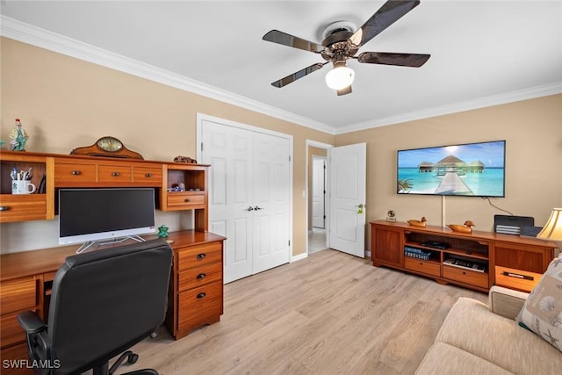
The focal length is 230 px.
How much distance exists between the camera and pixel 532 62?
2.16 metres

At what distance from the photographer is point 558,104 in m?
2.61

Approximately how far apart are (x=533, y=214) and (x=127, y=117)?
472 cm

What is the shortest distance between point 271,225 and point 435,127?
2.94 meters

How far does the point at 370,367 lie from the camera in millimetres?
1646

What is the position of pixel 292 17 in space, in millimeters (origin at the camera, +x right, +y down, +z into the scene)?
(85, -1221, 1613)

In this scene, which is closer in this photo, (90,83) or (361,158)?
(90,83)

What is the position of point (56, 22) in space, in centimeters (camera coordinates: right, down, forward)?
(-167, -123, 168)

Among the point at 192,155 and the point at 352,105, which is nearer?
the point at 192,155

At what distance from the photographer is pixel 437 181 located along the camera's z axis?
3.39m

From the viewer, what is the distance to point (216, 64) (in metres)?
2.25

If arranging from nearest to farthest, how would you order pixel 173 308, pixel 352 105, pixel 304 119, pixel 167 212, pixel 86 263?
pixel 86 263
pixel 173 308
pixel 167 212
pixel 352 105
pixel 304 119

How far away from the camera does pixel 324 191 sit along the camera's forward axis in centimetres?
639

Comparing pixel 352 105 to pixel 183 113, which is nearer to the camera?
pixel 183 113

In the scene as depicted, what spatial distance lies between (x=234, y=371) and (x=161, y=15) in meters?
2.59

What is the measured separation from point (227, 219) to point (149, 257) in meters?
1.83

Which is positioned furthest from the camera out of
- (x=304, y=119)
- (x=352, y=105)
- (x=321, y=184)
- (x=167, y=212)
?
(x=321, y=184)

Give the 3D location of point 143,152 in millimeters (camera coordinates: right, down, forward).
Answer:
(-1403, -358, 2297)

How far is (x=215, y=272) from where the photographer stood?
212 cm

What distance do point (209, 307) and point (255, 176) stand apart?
5.91 feet

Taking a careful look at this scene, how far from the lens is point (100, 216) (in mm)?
1824

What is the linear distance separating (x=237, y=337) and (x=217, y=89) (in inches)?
106

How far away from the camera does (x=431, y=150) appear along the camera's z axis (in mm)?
3439
